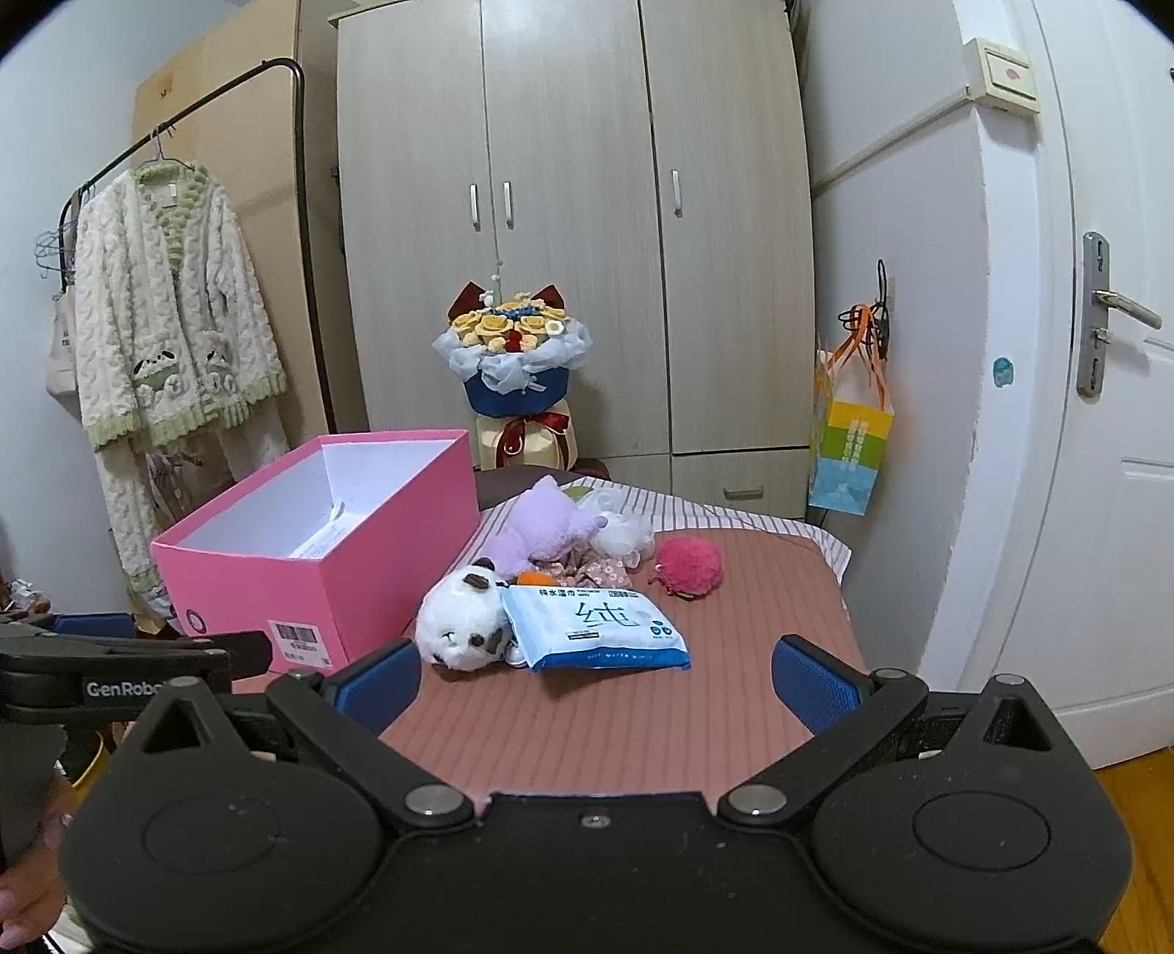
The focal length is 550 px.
**Question:** Suppose a robot labels objects in order along a horizontal pass, and the white panda plush at (x=459, y=624) gets an earlier label than the red pompom. Did it start at the right or left?
**Answer:** left

**Question:** If someone viewed this photo upside down, would the blue-white wipes pack look higher than the flower bouquet to them?
**Answer:** yes

**Question:** From the camera's viewpoint, should the red pompom be moved left or right to close the sideways gap to the white panda plush at (x=459, y=624)?
**Answer:** left

**Question:** Which direction should the flower bouquet be pushed, toward the camera or away from the camera, so it ends up the same distance from the lens as the blue-white wipes pack?
**Answer:** toward the camera

